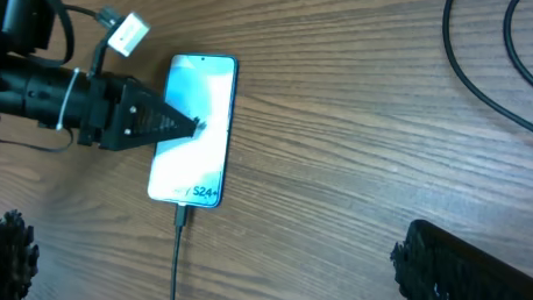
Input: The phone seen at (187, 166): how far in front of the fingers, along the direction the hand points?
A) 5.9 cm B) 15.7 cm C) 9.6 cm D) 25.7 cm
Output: D
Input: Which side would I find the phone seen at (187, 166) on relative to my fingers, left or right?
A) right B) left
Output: B
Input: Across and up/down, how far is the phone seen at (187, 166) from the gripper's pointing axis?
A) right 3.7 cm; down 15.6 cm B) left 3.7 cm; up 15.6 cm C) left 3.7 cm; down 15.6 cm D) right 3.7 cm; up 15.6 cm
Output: C
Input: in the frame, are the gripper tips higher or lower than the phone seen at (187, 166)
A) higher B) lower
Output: B
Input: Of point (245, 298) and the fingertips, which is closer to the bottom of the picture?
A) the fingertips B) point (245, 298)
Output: B
